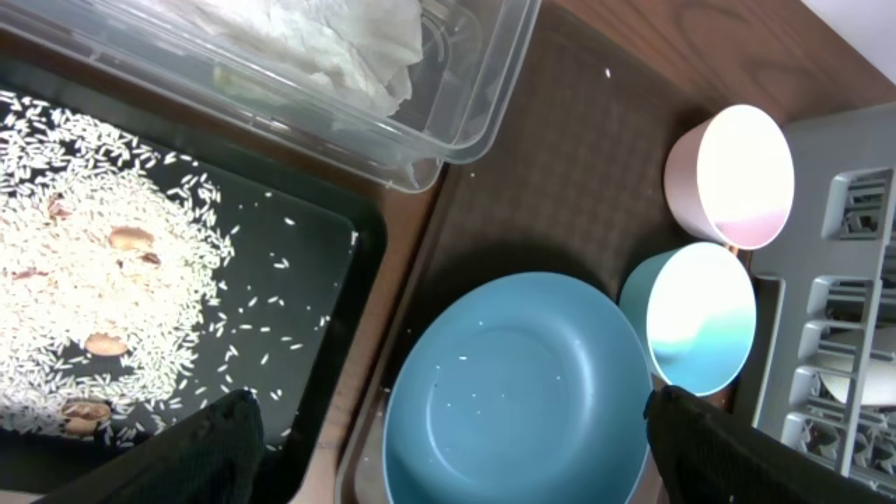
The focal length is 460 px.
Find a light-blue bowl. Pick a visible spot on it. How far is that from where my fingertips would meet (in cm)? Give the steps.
Where the fingertips would meet: at (446, 414), depth ≈ 9.5 cm
Light-blue bowl: at (686, 300), depth ≈ 39.4 cm
Ahead = object depth - fingertip depth = 39.4 - 9.5 = 29.9 cm
Right of the fingertips ≈ 20.6 cm
Down from the fingertips ≈ 0.7 cm
Total distance = sqrt(ahead^2 + right^2 + down^2) = sqrt(29.9^2 + 20.6^2 + 0.7^2) = 36.3 cm
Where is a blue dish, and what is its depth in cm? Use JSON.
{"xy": [514, 422], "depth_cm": 33.5}
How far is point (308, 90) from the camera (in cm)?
23.4
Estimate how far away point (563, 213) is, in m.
0.362
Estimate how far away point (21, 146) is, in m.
0.233
